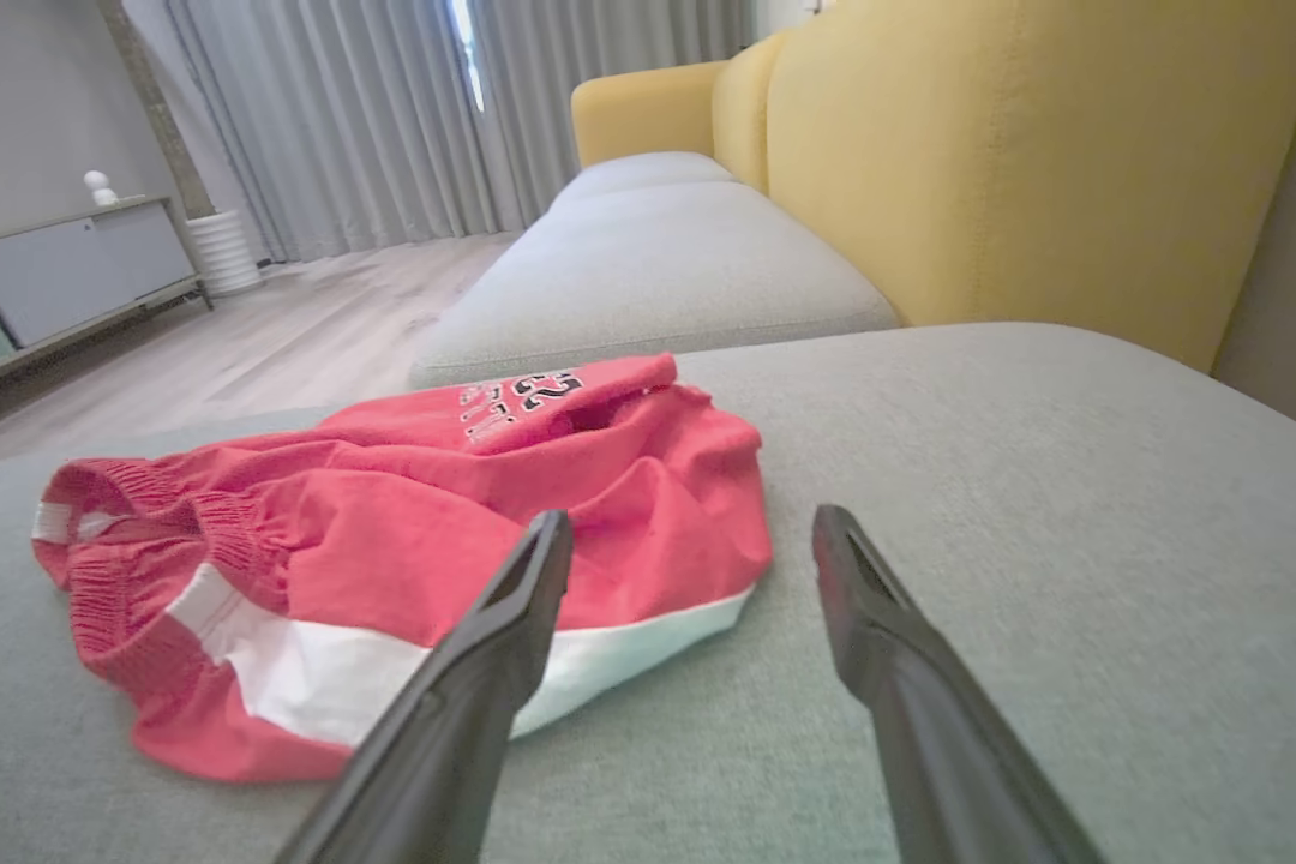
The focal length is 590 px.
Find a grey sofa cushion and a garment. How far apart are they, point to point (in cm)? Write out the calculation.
Grey sofa cushion: at (1176, 574), depth ≈ 21.4 cm
Garment: at (269, 562), depth ≈ 22.7 cm
Offset across the image ≈ 34.4 cm
Depth offset = 22.7 − 21.4 = 1.3 cm
Straight-line distance = √(offset across the image² + depth offset²) = √(34.4² + 1.3²) = 34.4 cm
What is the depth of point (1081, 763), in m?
0.163
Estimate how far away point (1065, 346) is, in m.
0.408
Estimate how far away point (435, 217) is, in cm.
347.4
